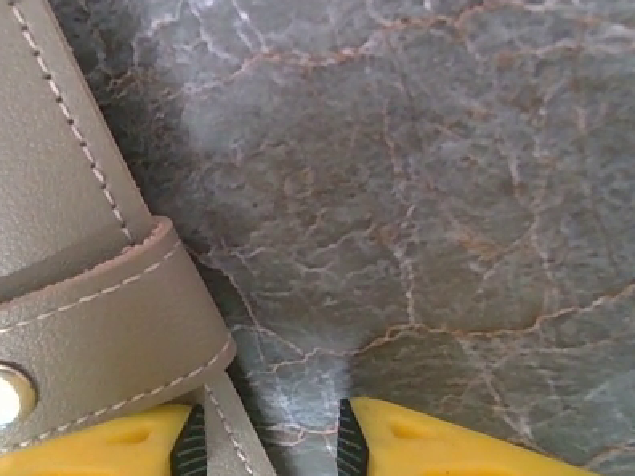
Do you think pixel column 513, row 138 or pixel column 220, row 295 is closer to the camera? Answer: pixel column 513, row 138
Please report the distance between the lens and pixel column 597, row 172. (in meters) Answer: 0.072 m
Is distance camera to pixel column 382, row 201 smaller than 0.2 m? Reply YES or NO. Answer: YES
In three-dimensional space, how far apart are pixel column 382, row 201 and pixel column 220, row 295? (in meters) Answer: 0.029 m
dist pixel column 441, row 452 to pixel column 526, row 467? (in meters) Answer: 0.009 m
